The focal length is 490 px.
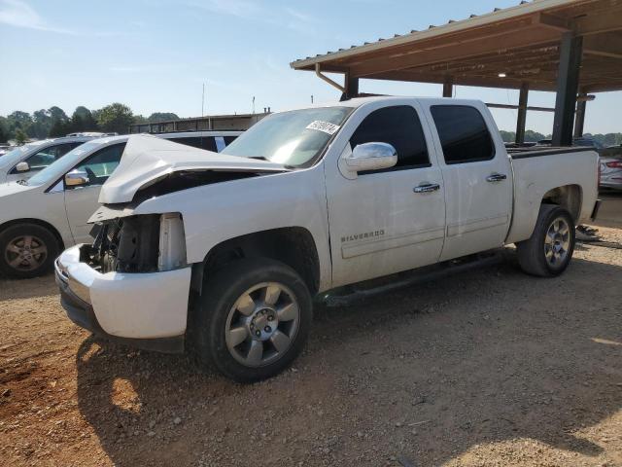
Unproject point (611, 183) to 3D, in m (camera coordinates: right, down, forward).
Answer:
(7.65, -1.27, 12.37)

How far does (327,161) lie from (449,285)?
2.54m

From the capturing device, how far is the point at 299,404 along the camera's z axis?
309 cm

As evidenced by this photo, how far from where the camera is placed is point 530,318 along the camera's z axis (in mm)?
4422

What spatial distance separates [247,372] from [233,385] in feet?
0.58

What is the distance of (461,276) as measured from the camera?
5758 mm

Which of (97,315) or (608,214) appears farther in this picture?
(608,214)

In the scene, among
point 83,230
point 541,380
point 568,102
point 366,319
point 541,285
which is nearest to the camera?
point 541,380

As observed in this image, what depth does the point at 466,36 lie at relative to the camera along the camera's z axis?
10172mm

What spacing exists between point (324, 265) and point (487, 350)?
4.75 feet

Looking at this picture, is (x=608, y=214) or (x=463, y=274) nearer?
(x=463, y=274)

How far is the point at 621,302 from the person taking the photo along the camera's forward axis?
4.83 meters

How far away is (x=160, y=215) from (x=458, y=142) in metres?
2.87

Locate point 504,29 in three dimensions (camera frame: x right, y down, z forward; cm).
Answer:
(380, -399, 954)

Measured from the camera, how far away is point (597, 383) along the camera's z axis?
3256mm

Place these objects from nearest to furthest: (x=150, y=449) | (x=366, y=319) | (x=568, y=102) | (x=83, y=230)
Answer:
(x=150, y=449)
(x=366, y=319)
(x=83, y=230)
(x=568, y=102)

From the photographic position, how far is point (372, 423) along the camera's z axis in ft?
9.41

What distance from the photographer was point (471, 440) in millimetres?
2693

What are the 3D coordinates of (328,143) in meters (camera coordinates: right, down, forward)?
(0.13, -0.69, 3.74)

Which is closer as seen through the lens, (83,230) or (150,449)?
(150,449)

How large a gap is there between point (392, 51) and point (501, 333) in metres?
9.37

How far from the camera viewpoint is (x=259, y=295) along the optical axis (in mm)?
3312

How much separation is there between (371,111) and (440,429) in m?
2.47
